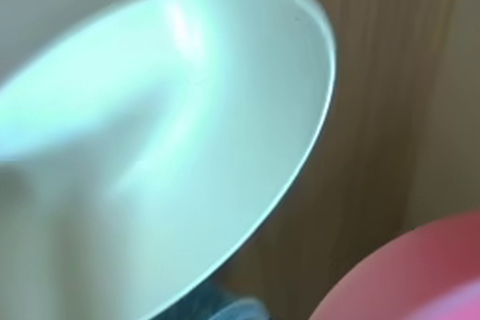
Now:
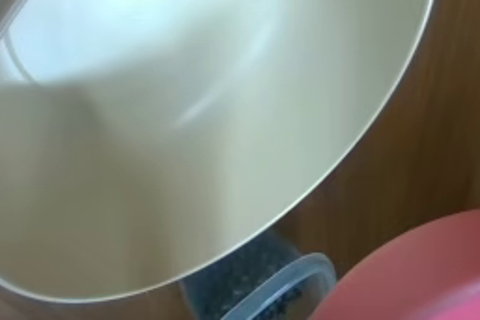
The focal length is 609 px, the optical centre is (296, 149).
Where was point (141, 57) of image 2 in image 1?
[70, 137]
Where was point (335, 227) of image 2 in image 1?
[269, 268]
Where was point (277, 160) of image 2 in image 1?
[198, 226]
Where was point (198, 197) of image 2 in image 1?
[126, 263]
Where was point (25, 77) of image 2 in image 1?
out of view
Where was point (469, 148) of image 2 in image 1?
[398, 187]
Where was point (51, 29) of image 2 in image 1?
out of view
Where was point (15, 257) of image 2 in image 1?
out of view
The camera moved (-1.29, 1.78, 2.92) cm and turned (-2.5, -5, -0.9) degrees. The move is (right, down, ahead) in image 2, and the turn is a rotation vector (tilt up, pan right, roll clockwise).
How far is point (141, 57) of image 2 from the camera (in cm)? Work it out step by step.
In image 1: (70, 137)
Lens distortion: small
With the camera's turn undone = (70, 137) rotated by (2.5, 5, 0.9) degrees = (129, 108)
Shift in y = 108 − 57 = 51 px
Pixels from centre = 108 − 149 = -41 px
Depth = (focal length × move down − pixels from centre × move ahead) ÷ shift = (609 × 1.78 − (-41) × 2.92) ÷ 51 = (1084.02 − (-119.72)) ÷ 51 = 1203.74 ÷ 51 = 23.6 cm
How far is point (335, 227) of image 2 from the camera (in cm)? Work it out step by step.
In image 1: (269, 268)
Lens distortion: small
With the camera's turn undone = (269, 268) rotated by (2.5, 5, 0.9) degrees = (321, 241)
Shift in x = 321 − 335 = -14 px
Pixels from centre = 321 − 296 = 25 px
Depth = (focal length × move right − pixels from centre × move ahead) ÷ shift = (609 × (-1.29) − 25 × 2.92) ÷ (-14) = (-785.61 − 73) ÷ (-14) = -858.61 ÷ (-14) = 61.3 cm
